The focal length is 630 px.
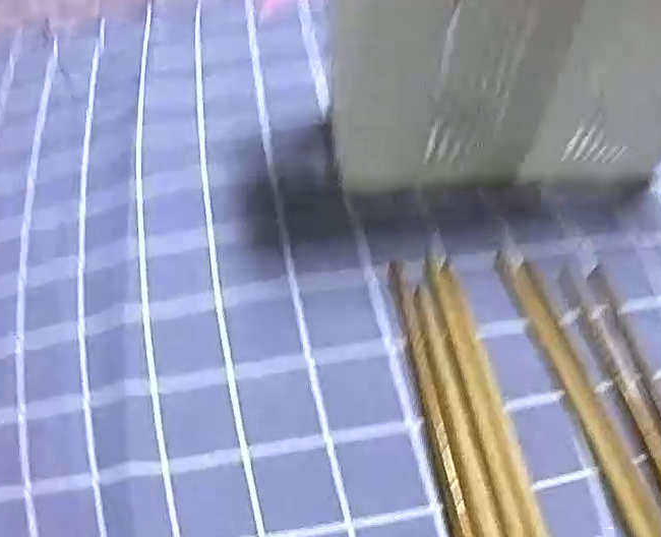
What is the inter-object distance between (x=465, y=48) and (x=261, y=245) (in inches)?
3.98

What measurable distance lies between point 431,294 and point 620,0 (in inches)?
4.66

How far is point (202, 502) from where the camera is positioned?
0.599ft

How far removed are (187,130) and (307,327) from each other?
0.111m

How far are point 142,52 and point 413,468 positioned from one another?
241mm

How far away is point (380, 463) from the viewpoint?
0.187m

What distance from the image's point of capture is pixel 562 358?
202 mm

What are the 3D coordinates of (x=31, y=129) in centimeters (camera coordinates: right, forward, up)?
(-14.5, 27.6, 7.3)

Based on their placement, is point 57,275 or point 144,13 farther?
point 144,13

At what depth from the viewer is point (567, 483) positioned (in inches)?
7.13

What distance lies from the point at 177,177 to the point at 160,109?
45 millimetres

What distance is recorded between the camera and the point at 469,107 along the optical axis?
0.206 meters

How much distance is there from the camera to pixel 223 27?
30.5 cm

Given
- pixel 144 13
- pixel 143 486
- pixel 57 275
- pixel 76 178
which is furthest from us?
pixel 144 13

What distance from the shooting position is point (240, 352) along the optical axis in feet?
0.687

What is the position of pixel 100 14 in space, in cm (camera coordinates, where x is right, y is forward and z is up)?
(-13.3, 32.3, 15.0)

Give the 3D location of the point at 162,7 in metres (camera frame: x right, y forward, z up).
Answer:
(-0.096, 0.320, 0.148)

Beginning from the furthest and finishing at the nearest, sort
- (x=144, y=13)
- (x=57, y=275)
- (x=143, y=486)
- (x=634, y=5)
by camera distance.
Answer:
(x=144, y=13) → (x=57, y=275) → (x=143, y=486) → (x=634, y=5)

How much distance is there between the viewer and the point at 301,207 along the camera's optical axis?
0.241 metres

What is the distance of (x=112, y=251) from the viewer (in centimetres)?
23.4

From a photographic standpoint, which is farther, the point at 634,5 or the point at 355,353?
the point at 355,353

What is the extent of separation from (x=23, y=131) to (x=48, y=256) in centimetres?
8.3

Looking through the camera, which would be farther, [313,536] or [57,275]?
[57,275]
